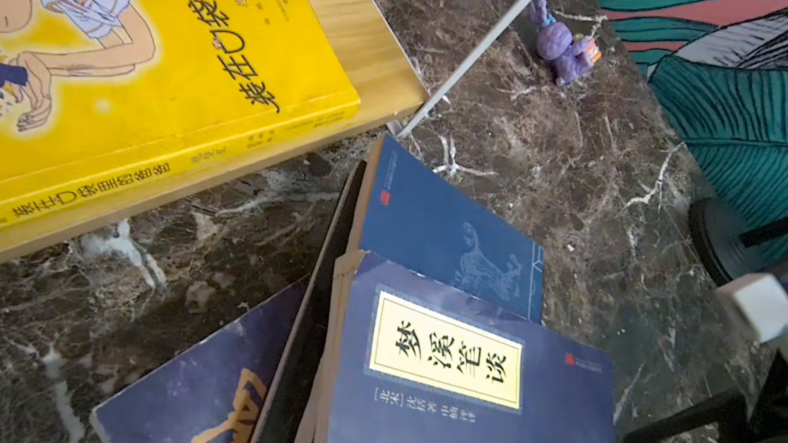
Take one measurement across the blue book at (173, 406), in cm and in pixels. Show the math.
Real span ~ 5.2 cm
Edges: (124, 389), (251, 435)
Span in the image = sqrt((251 - 124)**2 + (435 - 389)**2) = 135 px
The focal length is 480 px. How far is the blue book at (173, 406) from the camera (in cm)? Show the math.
Depth = focal length * real span / span in the image = 480 * 5.2 / 135 = 18.5 cm
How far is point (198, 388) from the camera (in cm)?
19.1
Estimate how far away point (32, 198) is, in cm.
17.0
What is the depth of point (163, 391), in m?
0.18
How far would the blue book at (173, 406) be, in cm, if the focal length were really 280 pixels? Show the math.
Depth = focal length * real span / span in the image = 280 * 5.2 / 135 = 10.8 cm
